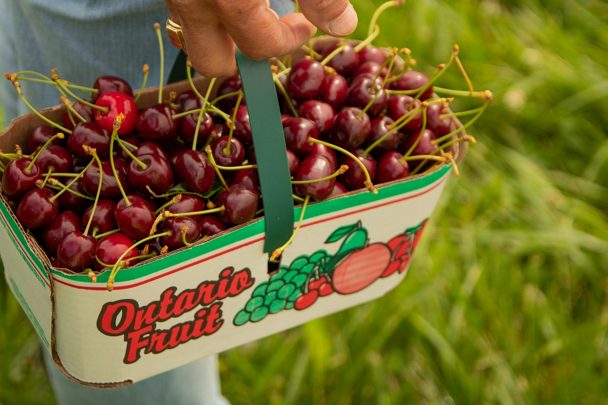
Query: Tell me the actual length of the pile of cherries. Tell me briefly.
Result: That's around 27.2cm.
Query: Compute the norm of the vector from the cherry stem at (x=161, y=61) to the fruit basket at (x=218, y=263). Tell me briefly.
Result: Looks like 12.9cm.
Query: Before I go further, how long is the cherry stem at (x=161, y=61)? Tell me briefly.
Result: I make the cherry stem at (x=161, y=61) about 4.6cm.
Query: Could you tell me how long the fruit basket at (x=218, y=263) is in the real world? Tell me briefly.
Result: Around 23.3cm long.
